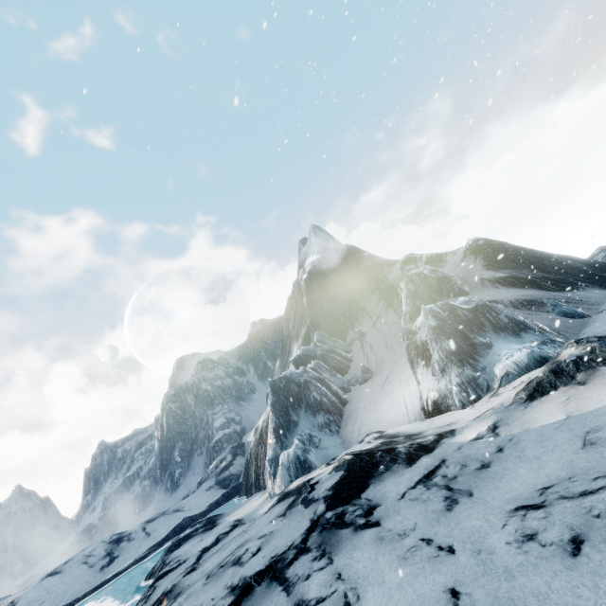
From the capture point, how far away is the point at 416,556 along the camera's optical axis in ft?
19.4

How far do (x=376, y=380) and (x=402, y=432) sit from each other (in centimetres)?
883

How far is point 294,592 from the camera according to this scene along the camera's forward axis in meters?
6.87

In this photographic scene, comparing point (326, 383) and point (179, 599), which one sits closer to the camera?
point (179, 599)

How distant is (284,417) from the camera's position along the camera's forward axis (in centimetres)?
2462

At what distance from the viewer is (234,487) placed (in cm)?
3234

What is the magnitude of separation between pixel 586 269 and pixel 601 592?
30067 mm

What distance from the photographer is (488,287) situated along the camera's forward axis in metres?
26.0

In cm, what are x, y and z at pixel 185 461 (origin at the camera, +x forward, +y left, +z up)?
(5650, 2198, -2957)

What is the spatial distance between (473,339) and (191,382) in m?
66.3

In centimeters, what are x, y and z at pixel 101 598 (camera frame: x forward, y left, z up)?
(2088, 1386, -2039)

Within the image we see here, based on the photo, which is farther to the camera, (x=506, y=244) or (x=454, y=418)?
(x=506, y=244)

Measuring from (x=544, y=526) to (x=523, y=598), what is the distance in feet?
4.55

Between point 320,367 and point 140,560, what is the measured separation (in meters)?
21.6

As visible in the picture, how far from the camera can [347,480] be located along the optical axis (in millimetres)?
10602

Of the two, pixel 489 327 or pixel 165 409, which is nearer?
pixel 489 327

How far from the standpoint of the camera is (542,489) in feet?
19.9

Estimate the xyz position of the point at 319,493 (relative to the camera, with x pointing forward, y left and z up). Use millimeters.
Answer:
(10758, -588, -6774)

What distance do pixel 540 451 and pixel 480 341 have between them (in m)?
11.1

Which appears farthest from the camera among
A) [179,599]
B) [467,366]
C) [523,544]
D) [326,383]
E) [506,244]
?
[506,244]

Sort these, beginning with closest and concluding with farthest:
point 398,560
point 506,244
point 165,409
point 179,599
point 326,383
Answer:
point 398,560 < point 179,599 < point 326,383 < point 506,244 < point 165,409

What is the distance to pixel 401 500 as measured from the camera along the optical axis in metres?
8.27

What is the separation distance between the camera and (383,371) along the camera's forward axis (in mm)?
25500
